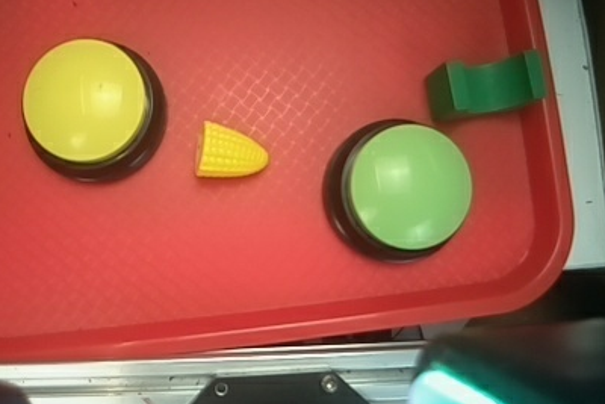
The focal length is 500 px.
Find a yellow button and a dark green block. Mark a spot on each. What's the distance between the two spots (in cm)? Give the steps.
Yellow button: pixel (88, 108), depth ≈ 27.1 cm
Dark green block: pixel (484, 87), depth ≈ 28.9 cm
Difference in the image plane ≈ 22.9 cm
Depth difference = 28.9 - 27.1 = 1.8 cm
Distance = √(difference in the image plane² + depth difference²) = √(22.9² + 1.8²) = 23.0 cm
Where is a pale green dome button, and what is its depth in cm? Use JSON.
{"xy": [403, 185], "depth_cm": 27.3}
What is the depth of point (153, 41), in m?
0.306
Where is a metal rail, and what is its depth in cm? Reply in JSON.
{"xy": [230, 371], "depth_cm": 28.2}
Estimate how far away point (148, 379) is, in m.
0.283
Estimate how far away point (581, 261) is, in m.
0.308
